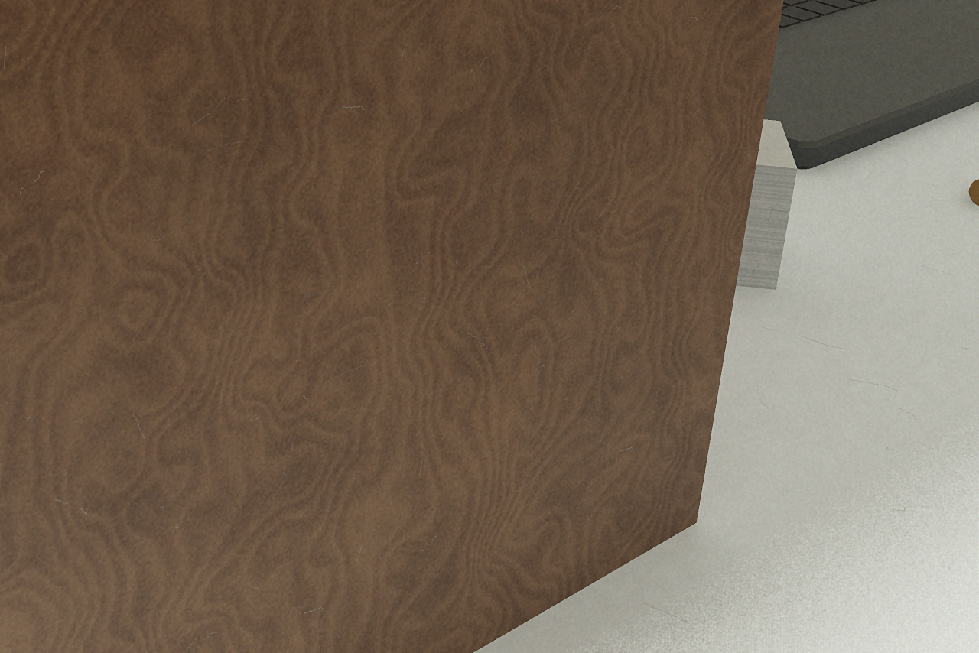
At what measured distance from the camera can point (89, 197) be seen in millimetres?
339

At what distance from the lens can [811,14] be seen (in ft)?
3.279

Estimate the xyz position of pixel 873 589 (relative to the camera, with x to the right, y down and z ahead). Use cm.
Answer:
(10.0, 6.9, 53.3)

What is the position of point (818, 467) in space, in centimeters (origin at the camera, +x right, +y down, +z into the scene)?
(9.6, 4.1, 59.2)

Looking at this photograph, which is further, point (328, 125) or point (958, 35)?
point (958, 35)

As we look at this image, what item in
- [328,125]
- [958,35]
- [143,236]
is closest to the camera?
[143,236]

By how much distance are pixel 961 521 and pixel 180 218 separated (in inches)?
11.52

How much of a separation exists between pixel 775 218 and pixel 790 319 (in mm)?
36

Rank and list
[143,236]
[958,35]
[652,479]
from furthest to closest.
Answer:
[958,35], [652,479], [143,236]

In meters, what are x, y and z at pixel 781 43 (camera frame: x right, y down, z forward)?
(0.136, -0.132, 0.949)

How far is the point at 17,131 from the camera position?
0.323 m

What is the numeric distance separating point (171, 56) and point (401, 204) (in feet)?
0.247

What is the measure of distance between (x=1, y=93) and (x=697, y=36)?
19.9 centimetres

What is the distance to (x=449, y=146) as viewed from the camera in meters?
0.411

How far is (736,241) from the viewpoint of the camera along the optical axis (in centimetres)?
51.8

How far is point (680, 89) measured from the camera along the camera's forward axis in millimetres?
472

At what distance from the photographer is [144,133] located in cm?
34.4

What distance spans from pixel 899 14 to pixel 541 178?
0.622 m

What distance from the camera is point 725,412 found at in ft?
2.030

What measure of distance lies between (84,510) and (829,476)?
28.1cm

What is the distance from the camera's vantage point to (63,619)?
37.0 cm

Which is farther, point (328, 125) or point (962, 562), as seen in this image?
point (962, 562)

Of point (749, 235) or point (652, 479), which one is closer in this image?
point (652, 479)
